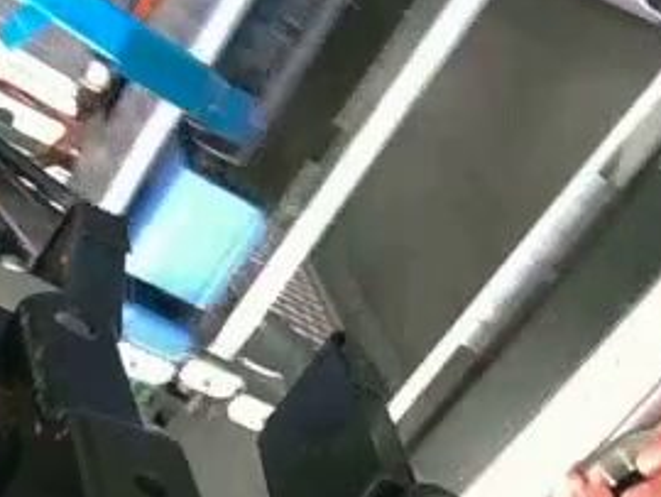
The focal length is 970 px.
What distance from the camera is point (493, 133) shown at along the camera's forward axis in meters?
0.291

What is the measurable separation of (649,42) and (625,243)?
0.148ft

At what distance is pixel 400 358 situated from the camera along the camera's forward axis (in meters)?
0.281

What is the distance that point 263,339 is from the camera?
25.7cm

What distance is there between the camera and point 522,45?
29.9cm

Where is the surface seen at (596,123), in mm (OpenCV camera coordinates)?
(58, -27, 239)

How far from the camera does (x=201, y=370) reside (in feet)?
0.731

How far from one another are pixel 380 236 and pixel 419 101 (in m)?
0.052

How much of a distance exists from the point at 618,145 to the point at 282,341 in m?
0.098

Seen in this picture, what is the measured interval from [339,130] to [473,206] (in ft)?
0.259

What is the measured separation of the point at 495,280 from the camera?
0.720 ft

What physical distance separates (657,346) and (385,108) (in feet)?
0.959

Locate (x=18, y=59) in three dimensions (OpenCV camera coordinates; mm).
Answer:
(-89, -54, 276)

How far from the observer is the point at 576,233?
21.8 centimetres

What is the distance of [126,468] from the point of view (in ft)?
0.285

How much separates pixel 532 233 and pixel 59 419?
0.144m

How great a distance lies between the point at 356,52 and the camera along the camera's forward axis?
0.207m

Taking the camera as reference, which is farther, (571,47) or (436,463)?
(571,47)

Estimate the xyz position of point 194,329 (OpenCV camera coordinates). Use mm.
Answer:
(-31, 19, 222)
